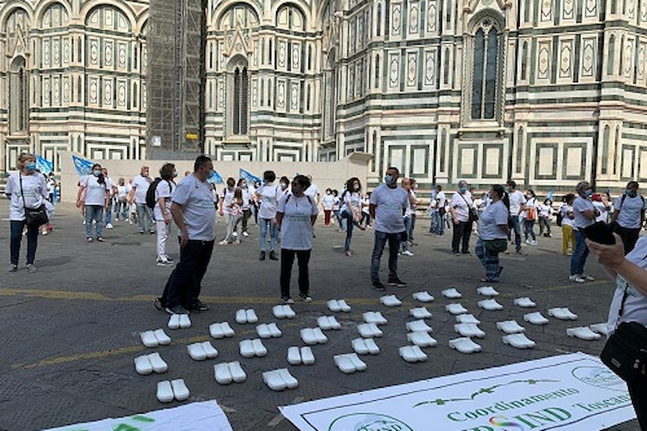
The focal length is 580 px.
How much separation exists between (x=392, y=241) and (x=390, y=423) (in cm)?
490

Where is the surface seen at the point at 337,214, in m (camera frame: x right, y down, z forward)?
(0.50, -0.05, 20.06)

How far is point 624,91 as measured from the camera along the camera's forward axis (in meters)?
23.6

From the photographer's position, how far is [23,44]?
38750mm

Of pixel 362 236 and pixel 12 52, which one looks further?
pixel 12 52

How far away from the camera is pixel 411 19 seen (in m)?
26.7

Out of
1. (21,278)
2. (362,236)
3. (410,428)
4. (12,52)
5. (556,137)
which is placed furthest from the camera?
(12,52)

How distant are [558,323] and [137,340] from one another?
177 inches

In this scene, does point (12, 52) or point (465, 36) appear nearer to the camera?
point (465, 36)

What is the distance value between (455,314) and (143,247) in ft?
25.2

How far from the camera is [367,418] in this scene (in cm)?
371

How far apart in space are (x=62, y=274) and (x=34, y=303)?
204cm

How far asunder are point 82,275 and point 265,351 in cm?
475

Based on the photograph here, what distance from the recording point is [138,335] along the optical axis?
554 centimetres

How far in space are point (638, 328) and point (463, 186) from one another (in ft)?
35.7

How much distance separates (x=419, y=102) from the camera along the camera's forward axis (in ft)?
88.0

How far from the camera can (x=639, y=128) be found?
79.0ft

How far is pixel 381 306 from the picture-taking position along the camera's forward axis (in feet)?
23.2

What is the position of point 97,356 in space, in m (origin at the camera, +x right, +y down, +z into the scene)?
(-1.91, 1.20, 4.89)

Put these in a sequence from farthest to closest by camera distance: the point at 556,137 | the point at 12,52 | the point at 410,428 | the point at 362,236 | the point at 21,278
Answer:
the point at 12,52
the point at 556,137
the point at 362,236
the point at 21,278
the point at 410,428

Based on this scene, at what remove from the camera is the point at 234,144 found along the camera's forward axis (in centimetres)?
3625

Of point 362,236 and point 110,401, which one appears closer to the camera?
point 110,401

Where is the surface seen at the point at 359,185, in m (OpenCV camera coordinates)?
(0.83, -0.70, 13.31)
